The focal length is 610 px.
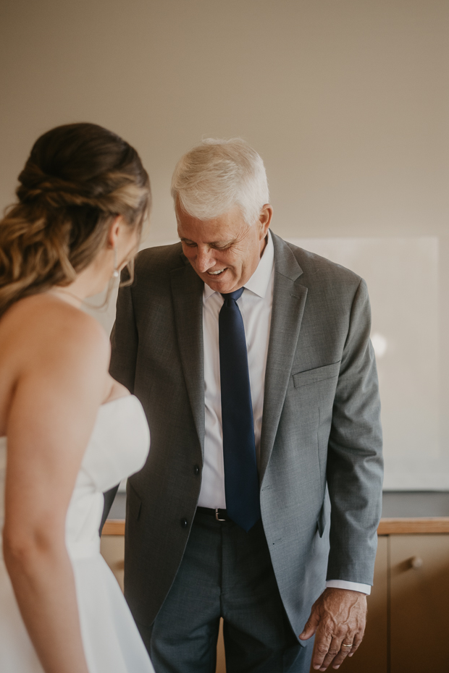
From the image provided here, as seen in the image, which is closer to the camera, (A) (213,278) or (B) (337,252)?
(A) (213,278)

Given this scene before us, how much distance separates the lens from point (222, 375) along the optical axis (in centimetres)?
137

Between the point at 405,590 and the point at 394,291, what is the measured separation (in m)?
1.08

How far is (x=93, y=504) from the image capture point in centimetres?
102

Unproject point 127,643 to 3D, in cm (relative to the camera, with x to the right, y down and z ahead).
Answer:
(-17, 53, 104)

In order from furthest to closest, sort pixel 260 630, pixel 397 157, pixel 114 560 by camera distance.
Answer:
pixel 397 157, pixel 114 560, pixel 260 630

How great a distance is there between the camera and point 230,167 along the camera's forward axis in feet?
4.38

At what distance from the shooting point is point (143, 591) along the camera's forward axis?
139 cm

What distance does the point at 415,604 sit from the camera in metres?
1.93

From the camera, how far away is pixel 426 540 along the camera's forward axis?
76.7 inches

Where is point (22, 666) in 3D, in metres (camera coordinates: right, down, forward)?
(-0.31, 0.50, 0.90)

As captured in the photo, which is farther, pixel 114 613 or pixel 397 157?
pixel 397 157

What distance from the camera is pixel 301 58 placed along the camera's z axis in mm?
2349

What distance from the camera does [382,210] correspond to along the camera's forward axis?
2.35m

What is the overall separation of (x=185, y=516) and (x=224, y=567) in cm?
15

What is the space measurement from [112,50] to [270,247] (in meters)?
1.34

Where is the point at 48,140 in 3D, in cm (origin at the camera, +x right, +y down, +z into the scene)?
(-29, -32, 100)

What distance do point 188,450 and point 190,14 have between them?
5.79 feet

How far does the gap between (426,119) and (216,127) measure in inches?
31.1

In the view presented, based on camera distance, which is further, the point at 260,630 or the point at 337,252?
the point at 337,252

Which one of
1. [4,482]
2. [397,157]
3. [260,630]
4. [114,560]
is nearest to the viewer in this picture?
[4,482]

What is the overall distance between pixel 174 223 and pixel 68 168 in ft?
4.62

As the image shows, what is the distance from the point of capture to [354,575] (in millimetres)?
1366
